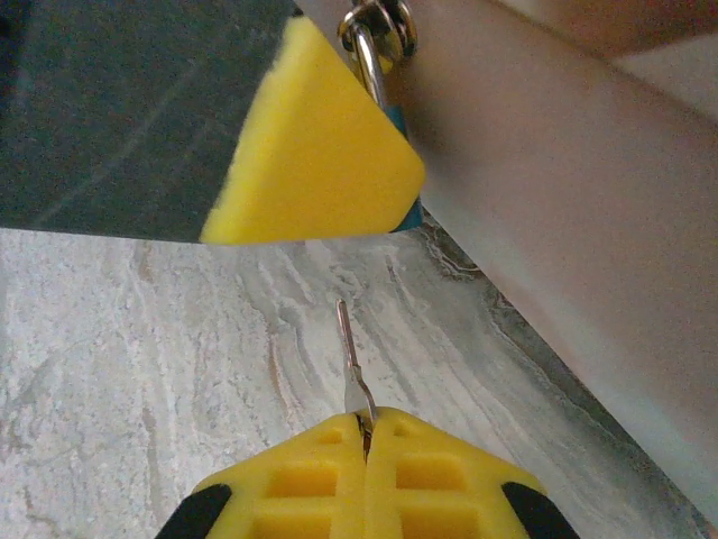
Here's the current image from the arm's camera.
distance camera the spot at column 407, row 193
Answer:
80 mm.
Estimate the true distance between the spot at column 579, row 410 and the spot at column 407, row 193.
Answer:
88 mm.
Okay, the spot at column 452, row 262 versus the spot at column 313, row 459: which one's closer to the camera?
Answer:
The spot at column 313, row 459.
